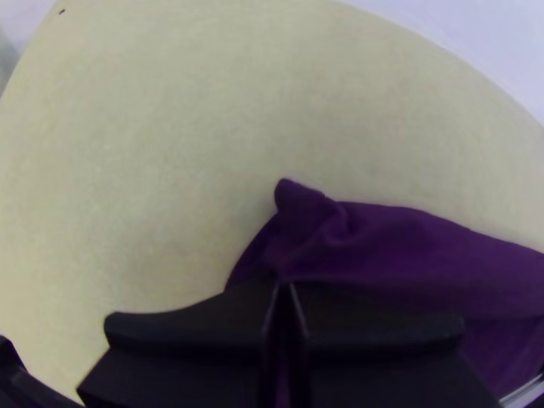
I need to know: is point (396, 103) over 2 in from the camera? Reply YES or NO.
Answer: YES
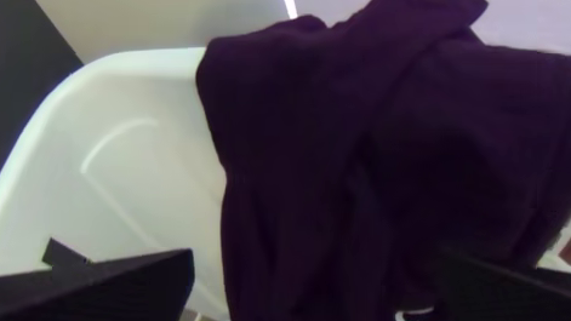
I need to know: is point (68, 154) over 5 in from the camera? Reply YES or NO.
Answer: YES
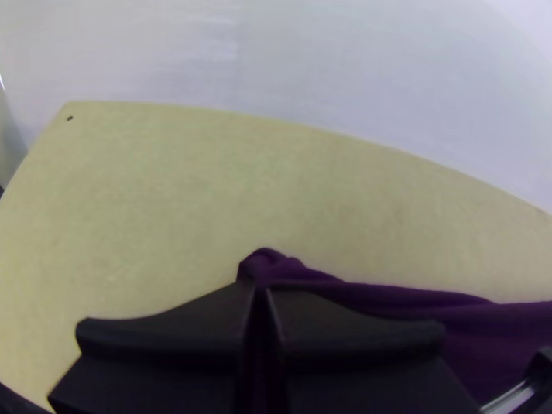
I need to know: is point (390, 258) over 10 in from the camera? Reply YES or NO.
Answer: NO
